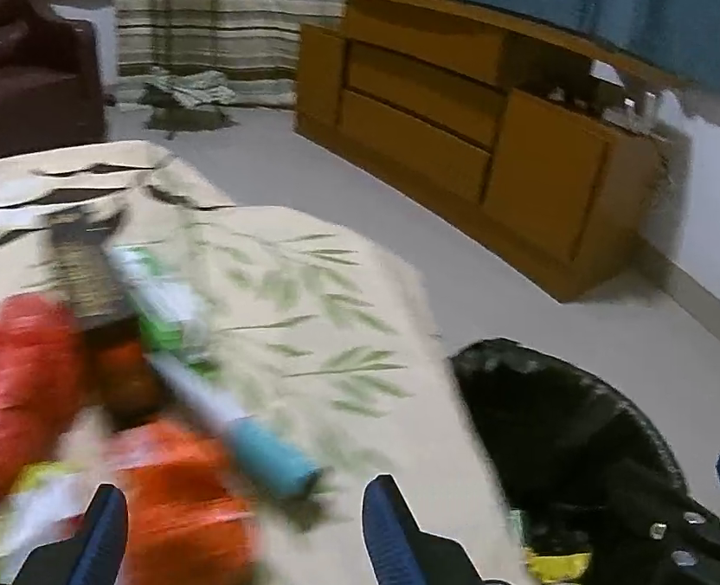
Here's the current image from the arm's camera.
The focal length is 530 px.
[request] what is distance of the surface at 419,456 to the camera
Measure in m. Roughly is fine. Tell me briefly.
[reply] That's 0.2 m.
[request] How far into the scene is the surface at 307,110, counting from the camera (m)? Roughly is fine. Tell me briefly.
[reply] Its depth is about 2.0 m.
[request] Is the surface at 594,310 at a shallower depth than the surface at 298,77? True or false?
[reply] True.
